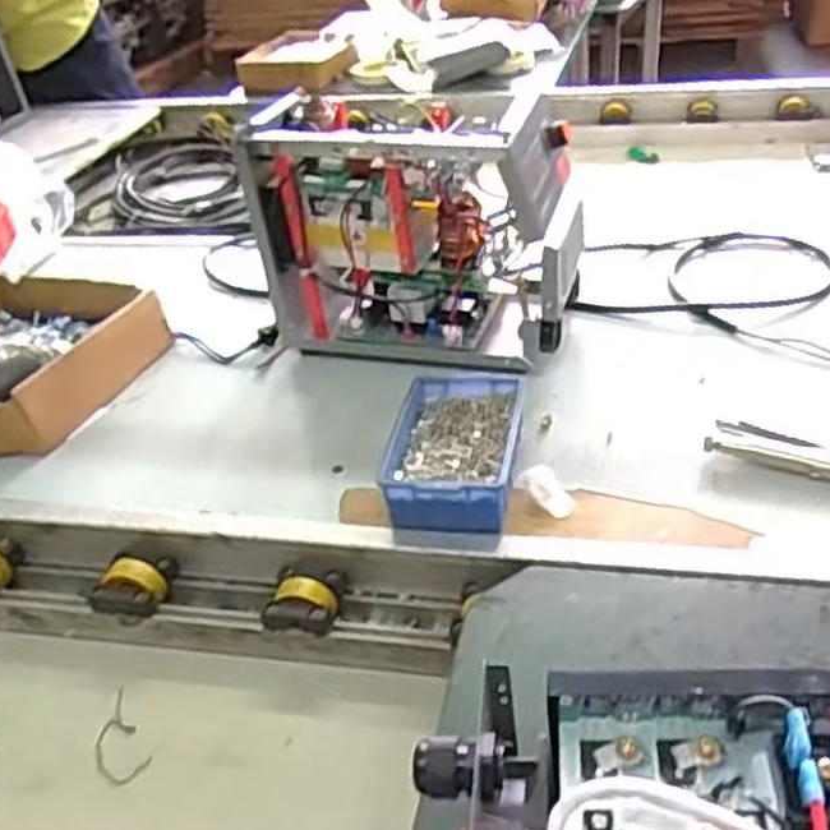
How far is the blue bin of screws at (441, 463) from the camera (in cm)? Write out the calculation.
Edge pixels: (451, 376), (452, 533)
Real span ≈ 12.8 cm
Span in the image = sqrt((452 - 451)^2 + (533 - 376)^2) = 157 px
Focal length ≈ 870 px
Depth = focal length * real span / span in the image = 870 * 12.8 / 157 = 70.9 cm
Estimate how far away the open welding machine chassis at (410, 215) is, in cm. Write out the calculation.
Edge pixels: (253, 230), (583, 230)
Real span ≈ 31.7 cm
Span in the image = 583 - 253 = 330 px
Depth = focal length * real span / span in the image = 870 * 31.7 / 330 = 83.6 cm
